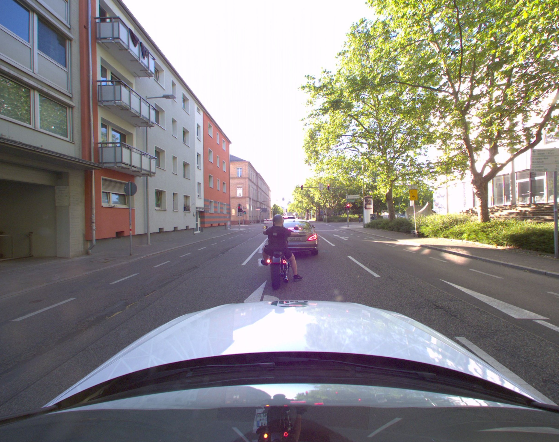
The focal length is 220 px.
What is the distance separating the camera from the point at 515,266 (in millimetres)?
6510

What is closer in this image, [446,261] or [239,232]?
[446,261]

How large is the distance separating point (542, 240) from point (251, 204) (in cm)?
4726

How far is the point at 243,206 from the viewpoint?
1923 inches

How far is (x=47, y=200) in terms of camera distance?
30.6 ft

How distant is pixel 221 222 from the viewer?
90.9 feet

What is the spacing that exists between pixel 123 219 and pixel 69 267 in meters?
4.49

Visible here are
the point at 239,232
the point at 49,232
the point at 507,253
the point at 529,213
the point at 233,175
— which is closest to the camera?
the point at 507,253

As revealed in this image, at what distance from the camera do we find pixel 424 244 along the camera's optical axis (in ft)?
36.6

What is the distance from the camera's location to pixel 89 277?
660 centimetres

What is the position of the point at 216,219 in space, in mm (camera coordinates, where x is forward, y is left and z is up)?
(26001, 7215, 166)

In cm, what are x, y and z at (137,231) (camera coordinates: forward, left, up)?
(1275, 791, -54)

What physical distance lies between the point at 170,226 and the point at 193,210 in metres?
4.03

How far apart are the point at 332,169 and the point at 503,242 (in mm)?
16609

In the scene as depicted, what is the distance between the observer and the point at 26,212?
9406mm

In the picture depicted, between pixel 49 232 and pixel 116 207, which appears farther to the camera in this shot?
pixel 116 207

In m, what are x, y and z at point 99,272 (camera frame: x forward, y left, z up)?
(7.29, 5.66, -1.58)

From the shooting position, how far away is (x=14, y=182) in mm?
9366

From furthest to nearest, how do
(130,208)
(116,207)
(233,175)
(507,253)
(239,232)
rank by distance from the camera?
1. (233,175)
2. (239,232)
3. (130,208)
4. (116,207)
5. (507,253)

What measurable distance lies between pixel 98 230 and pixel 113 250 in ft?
4.35

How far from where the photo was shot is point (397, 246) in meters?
11.0

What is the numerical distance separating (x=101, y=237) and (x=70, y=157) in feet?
12.4

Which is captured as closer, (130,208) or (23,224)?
(23,224)
